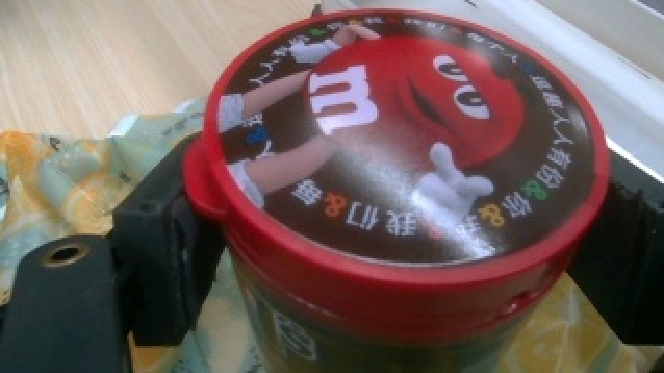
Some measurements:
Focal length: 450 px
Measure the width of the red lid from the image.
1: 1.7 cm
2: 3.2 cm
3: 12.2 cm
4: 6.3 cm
4
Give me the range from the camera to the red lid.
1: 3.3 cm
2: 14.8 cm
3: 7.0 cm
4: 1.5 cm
3
